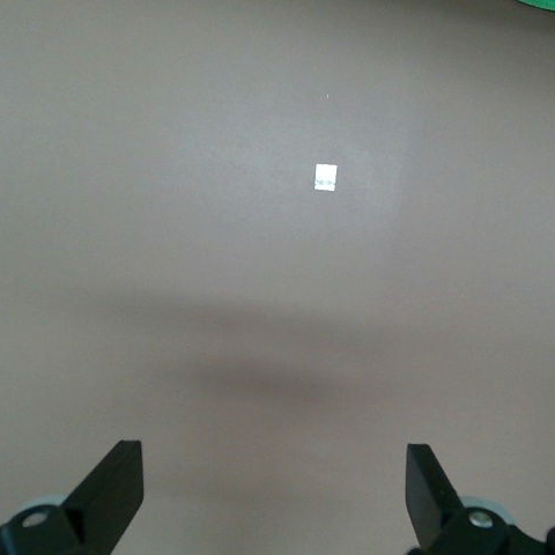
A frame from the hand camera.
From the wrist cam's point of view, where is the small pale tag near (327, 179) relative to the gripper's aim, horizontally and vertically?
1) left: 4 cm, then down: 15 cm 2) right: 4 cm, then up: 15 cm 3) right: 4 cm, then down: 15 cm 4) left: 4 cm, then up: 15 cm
2) right: 4 cm, then up: 15 cm
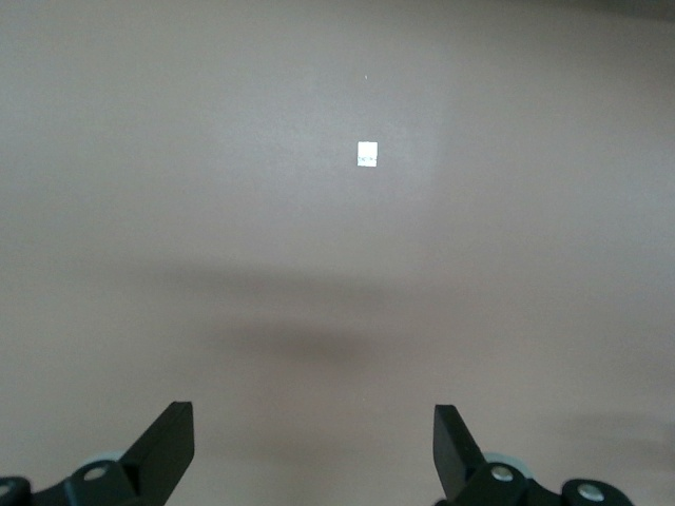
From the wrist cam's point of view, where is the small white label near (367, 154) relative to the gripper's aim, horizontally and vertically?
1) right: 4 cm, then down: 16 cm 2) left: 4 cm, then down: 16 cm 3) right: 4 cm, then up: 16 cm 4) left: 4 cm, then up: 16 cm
3) right: 4 cm, then up: 16 cm
